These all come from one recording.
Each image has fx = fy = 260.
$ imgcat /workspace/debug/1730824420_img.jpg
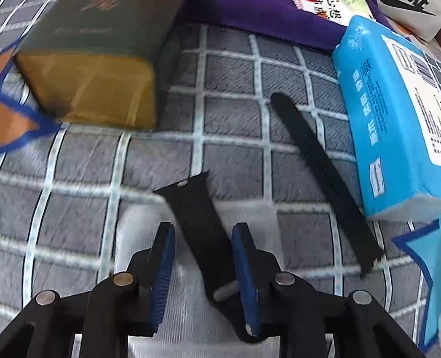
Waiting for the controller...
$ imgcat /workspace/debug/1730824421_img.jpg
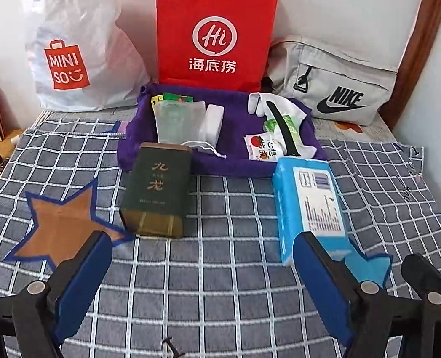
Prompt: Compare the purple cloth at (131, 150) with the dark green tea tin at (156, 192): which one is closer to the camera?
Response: the dark green tea tin

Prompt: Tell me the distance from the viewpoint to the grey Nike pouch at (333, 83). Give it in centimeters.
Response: approx. 51.6 centimeters

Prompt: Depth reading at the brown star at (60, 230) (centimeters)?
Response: approx. 31.5 centimeters

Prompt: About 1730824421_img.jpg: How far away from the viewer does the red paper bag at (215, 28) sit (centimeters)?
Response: approx. 43.4 centimeters

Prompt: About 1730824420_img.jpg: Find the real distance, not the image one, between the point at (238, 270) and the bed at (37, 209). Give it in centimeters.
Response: approx. 11.0 centimeters

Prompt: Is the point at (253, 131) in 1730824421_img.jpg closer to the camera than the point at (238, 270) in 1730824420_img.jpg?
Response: no

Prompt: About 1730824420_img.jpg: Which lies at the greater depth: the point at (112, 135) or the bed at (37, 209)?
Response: the point at (112, 135)

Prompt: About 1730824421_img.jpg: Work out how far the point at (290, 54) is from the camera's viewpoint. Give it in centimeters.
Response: approx. 50.3 centimeters

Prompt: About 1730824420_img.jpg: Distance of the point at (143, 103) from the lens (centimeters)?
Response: approx. 12.1 centimeters

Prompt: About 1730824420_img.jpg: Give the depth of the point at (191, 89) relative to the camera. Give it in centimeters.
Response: approx. 16.5 centimeters

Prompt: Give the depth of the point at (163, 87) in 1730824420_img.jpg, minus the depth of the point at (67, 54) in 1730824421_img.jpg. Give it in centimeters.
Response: -22.7 centimeters

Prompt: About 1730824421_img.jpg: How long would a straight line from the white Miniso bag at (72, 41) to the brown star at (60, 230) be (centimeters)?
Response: approx. 30.9 centimeters

